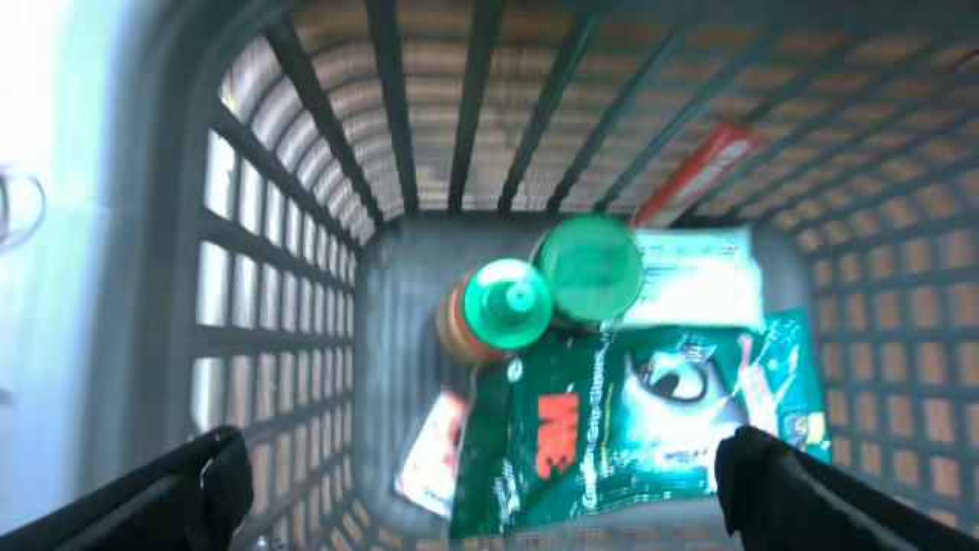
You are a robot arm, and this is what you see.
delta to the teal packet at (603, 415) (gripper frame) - 3.1 inches to the right, then 6.6 inches down, then 7.9 inches forward
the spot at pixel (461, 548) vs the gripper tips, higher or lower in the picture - lower
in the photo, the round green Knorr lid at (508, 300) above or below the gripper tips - above
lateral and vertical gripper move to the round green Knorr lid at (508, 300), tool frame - 0.4 inches to the right, then 2.0 inches down
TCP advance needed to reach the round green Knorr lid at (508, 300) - 6.0 inches
